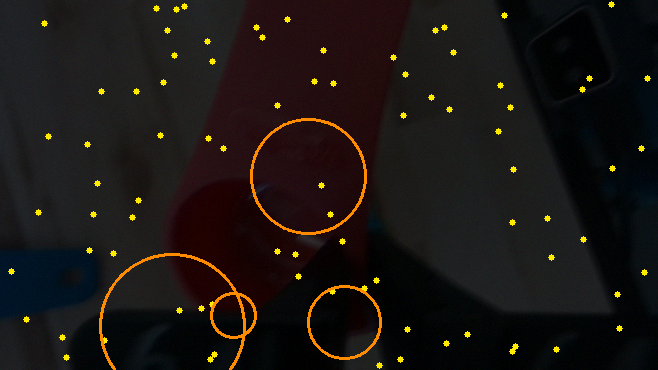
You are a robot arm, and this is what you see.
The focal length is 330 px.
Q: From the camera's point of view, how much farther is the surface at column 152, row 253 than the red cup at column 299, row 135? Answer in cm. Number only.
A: 10.3
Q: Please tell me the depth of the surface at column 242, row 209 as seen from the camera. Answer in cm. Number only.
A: 11.8
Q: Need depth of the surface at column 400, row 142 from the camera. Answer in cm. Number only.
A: 20.7
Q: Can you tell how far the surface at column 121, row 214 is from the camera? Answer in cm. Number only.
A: 18.8
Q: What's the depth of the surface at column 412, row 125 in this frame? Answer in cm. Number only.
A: 20.9
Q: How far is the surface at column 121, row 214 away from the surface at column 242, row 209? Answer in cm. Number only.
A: 11.2
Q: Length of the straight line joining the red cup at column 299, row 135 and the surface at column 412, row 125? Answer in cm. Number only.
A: 14.0
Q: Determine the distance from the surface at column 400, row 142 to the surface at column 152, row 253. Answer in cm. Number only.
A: 15.9
